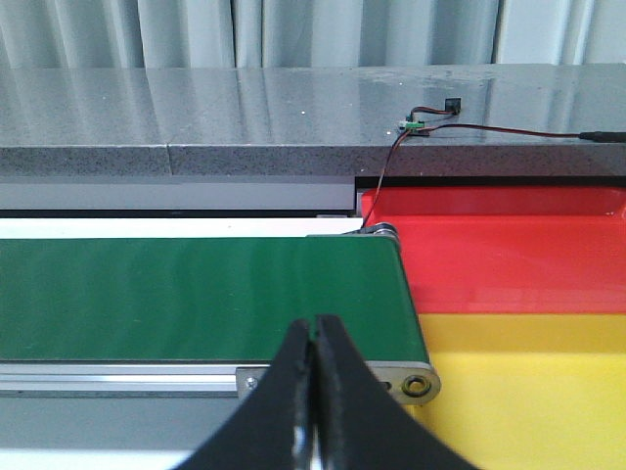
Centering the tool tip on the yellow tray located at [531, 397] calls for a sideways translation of 15 centimeters right.
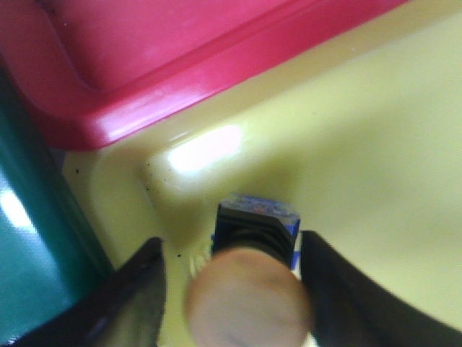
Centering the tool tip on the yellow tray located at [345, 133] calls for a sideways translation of 5 centimeters right.
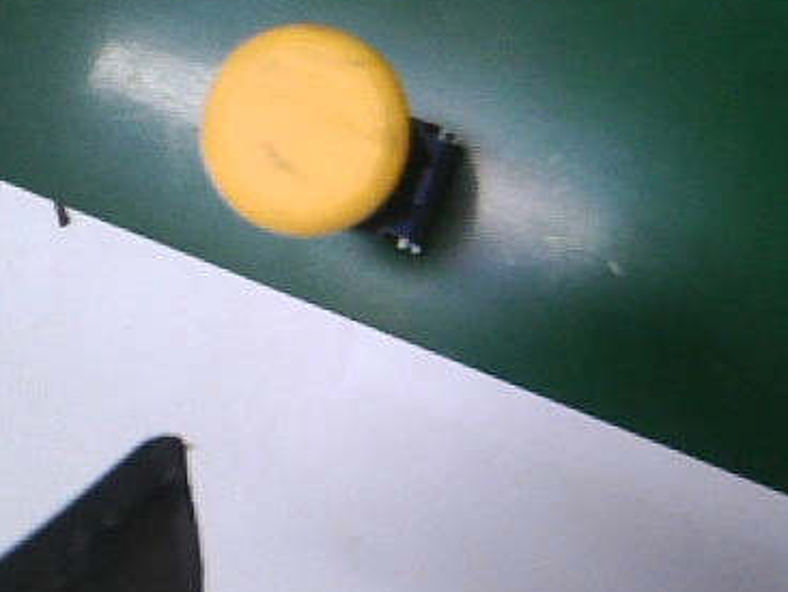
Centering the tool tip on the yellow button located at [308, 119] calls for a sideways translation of 4 centimeters left.
